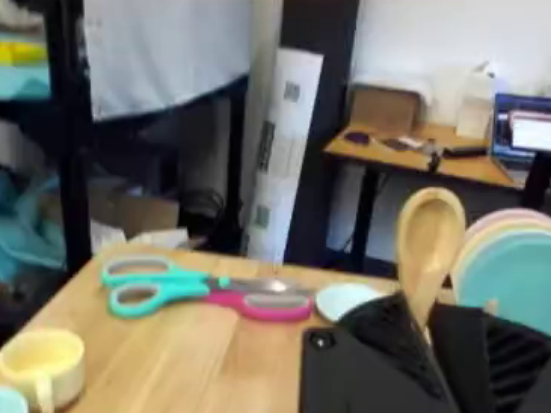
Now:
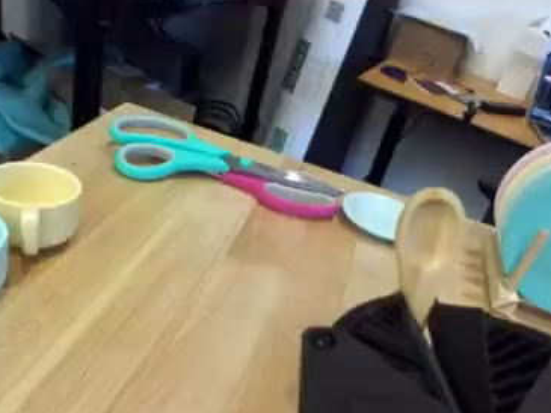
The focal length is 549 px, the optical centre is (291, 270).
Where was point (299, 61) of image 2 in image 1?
[268, 141]
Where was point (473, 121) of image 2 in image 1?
[438, 170]
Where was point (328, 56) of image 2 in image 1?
[293, 133]
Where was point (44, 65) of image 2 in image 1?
[32, 191]
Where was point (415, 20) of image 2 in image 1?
[367, 86]
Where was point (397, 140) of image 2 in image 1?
[374, 198]
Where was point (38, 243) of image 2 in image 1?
[53, 406]
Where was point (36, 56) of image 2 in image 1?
[24, 183]
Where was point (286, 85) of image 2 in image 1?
[259, 165]
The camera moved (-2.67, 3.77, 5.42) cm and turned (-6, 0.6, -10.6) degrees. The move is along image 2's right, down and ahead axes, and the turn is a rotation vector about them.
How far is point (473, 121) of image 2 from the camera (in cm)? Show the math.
In image 1: (438, 170)
Lens distortion: small
With the camera's turn undone = (438, 170) rotated by (6, -0.6, 10.6) degrees = (457, 139)
Disparity in y = 139 − 121 = 18 px
Pixels from centre = 139 − 270 = -131 px
Depth = (focal length × move down − pixels from centre × move ahead) ÷ disparity = (549 × 3.77 − (-131) × 5.42) ÷ 18 = (2069.73 − (-710.02)) ÷ 18 = 2779.75 ÷ 18 = 154.4 cm
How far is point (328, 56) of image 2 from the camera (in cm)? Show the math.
In image 1: (293, 133)
Lens distortion: small
With the camera's turn undone = (293, 133) rotated by (6, -0.6, 10.6) degrees = (319, 73)
Disparity in y = 73 − 56 = 17 px
Pixels from centre = 73 − 270 = -197 px
Depth = (focal length × move down − pixels from centre × move ahead) ÷ disparity = (549 × 3.77 − (-197) × 5.42) ÷ 17 = (2069.73 − (-1067.74)) ÷ 17 = 3137.47 ÷ 17 = 184.6 cm
